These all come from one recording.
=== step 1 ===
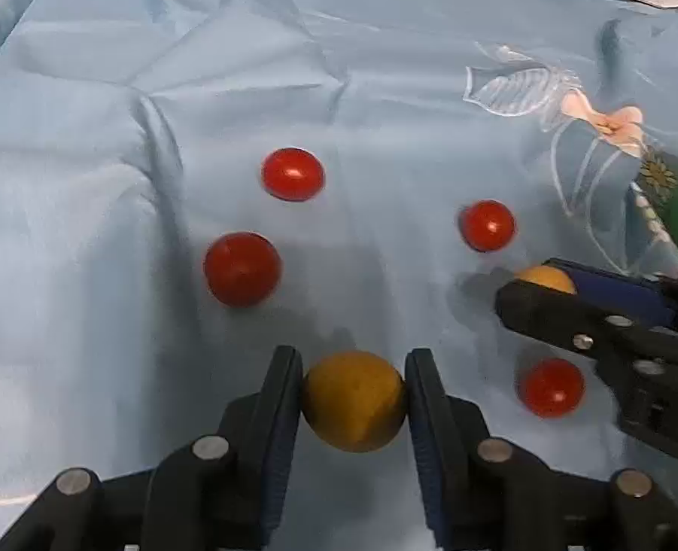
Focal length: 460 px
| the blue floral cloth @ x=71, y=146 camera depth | 18.3 cm. |
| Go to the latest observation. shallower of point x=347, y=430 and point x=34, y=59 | Point x=347, y=430. |
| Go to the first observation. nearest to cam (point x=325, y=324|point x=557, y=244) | Point x=325, y=324. |
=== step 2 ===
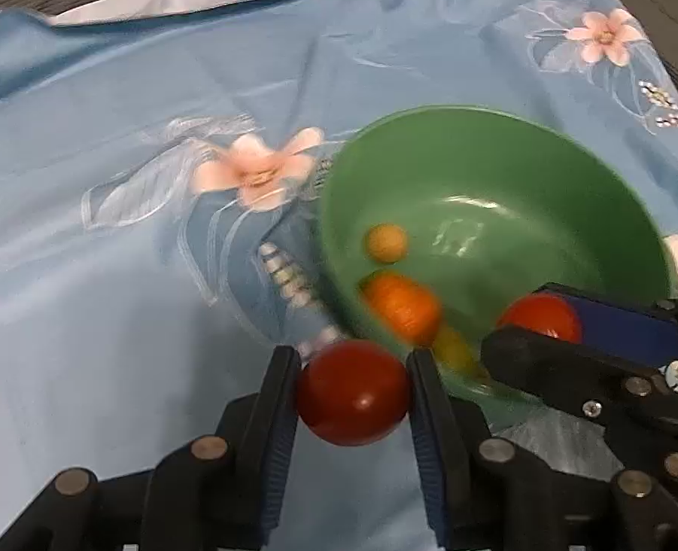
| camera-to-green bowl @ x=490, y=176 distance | 31.1 cm. |
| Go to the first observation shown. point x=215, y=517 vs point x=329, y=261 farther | Point x=329, y=261. |
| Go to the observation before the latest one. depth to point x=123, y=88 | 19.6 cm. |
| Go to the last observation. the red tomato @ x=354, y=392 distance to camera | 10.1 cm. |
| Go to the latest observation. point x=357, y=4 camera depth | 46.7 cm. |
